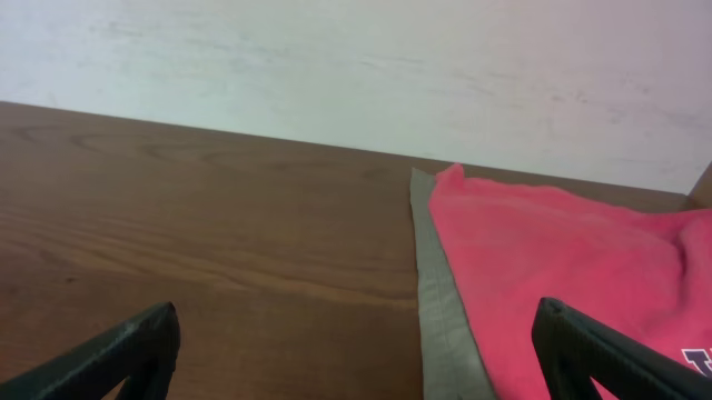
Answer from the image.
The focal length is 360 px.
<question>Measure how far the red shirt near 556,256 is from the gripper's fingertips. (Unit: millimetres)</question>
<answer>about 335mm</answer>
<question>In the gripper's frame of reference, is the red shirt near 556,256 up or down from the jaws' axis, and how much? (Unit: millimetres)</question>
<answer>down by 130mm</answer>
